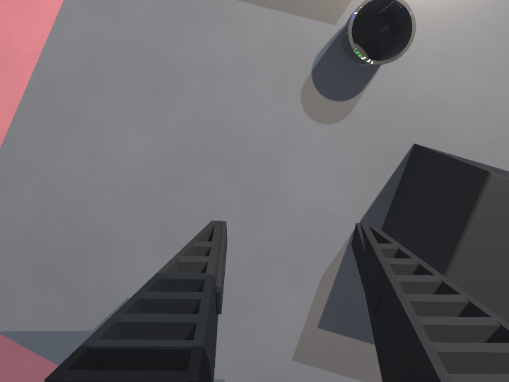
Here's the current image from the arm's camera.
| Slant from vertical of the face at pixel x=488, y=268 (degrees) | 90 |
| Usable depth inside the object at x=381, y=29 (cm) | 3.3 |
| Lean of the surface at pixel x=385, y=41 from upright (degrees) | 90 |
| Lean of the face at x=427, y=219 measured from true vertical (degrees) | 0 |
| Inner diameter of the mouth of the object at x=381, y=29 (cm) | 2.8 |
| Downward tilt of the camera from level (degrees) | 76 |
